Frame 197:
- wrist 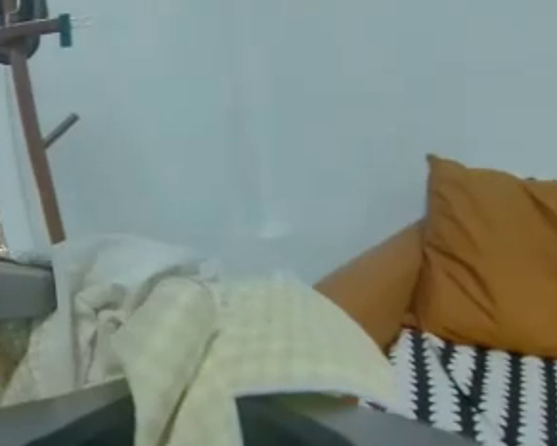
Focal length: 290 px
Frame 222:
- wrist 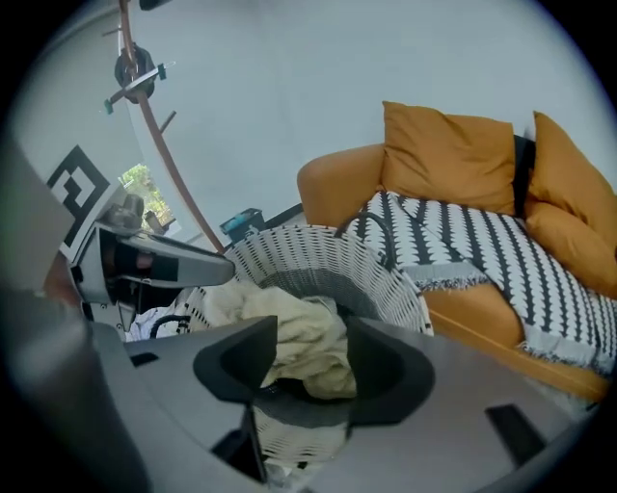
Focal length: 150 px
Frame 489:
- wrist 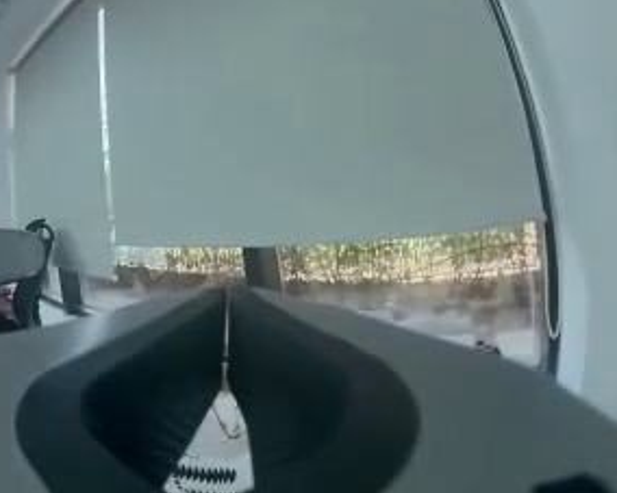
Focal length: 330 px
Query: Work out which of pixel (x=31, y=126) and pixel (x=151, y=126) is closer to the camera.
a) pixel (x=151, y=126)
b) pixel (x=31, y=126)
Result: a
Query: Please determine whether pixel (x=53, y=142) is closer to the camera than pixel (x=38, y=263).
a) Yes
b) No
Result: b
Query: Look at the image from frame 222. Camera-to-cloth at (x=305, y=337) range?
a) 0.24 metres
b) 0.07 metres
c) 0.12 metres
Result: a
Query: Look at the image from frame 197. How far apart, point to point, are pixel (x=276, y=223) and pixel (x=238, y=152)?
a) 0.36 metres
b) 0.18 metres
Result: a
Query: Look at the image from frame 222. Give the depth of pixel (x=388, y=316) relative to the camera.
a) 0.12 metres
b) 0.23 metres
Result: b
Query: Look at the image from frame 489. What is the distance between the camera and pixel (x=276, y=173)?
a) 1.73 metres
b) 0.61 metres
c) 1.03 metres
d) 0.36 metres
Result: c
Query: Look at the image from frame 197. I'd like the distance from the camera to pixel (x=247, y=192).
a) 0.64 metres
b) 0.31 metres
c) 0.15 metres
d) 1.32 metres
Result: d
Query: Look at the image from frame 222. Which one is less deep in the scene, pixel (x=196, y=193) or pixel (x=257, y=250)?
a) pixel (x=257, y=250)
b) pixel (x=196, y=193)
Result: a
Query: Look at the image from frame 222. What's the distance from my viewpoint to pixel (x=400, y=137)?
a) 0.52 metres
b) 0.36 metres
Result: b
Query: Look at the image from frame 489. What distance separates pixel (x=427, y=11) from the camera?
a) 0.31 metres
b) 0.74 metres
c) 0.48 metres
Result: b
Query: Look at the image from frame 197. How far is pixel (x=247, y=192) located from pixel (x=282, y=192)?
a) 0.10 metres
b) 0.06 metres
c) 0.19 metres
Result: c
